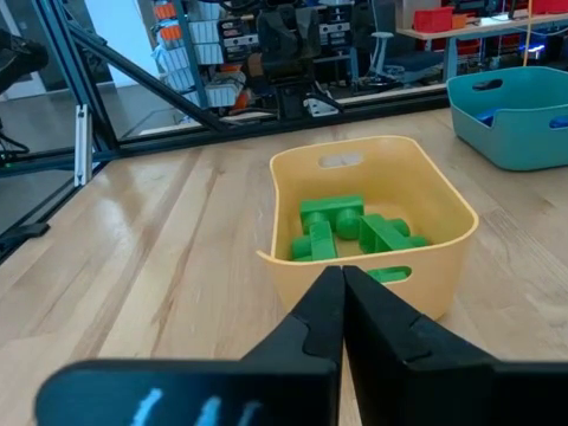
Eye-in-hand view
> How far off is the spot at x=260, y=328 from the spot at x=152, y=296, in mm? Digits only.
115
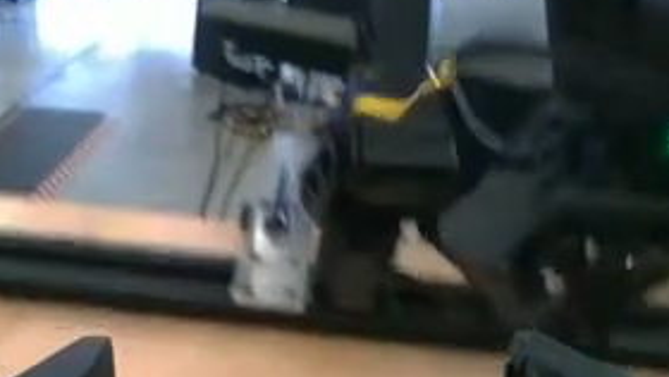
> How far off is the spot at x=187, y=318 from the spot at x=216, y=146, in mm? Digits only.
2909
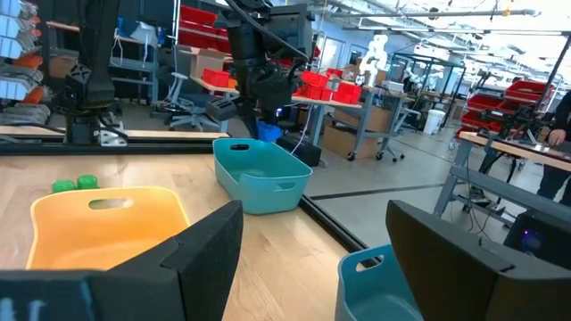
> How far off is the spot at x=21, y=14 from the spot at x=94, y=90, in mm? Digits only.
2425
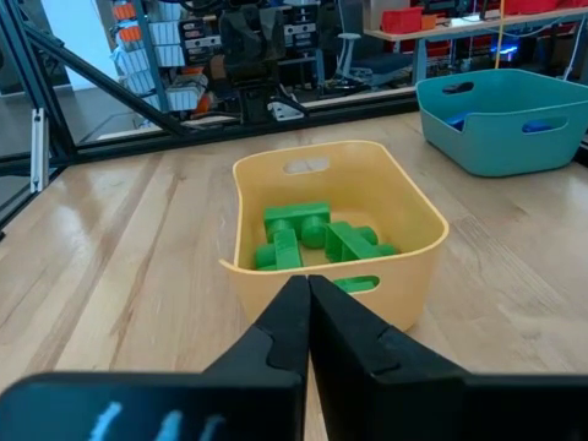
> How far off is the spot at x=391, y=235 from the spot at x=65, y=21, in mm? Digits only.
4649
